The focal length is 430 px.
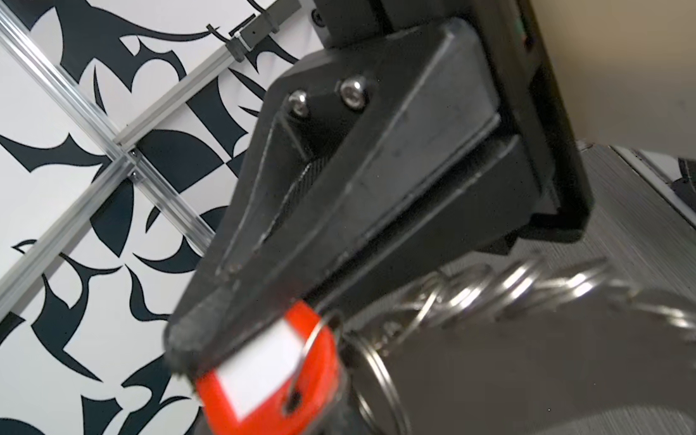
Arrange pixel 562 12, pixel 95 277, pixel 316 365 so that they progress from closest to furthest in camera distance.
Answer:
pixel 316 365
pixel 562 12
pixel 95 277

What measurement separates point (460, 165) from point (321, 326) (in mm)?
45

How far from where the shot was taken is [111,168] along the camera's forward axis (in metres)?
0.727

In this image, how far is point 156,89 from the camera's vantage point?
72.5cm

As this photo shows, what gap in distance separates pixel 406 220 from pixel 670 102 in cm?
5.7

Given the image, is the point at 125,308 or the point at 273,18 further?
the point at 125,308

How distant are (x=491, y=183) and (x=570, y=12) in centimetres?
4.0

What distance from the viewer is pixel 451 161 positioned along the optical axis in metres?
0.088

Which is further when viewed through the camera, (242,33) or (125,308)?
(125,308)

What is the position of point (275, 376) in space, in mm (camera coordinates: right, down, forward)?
(-12, 23, 71)

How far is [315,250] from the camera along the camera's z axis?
77mm

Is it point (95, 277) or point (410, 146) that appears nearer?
point (410, 146)

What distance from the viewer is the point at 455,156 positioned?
8.8 cm

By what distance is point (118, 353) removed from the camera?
661mm

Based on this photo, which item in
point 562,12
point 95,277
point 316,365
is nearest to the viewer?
point 316,365

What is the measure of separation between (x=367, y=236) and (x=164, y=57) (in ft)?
2.426

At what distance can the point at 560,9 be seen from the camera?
3.72 inches

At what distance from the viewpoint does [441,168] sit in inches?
3.43

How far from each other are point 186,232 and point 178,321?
33.65 inches

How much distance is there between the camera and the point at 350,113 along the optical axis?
99 millimetres

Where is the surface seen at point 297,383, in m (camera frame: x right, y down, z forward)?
(-0.008, 0.024, 0.071)

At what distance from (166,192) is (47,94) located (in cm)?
26.9

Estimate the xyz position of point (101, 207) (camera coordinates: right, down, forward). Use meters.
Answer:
(-0.436, -0.019, 0.721)
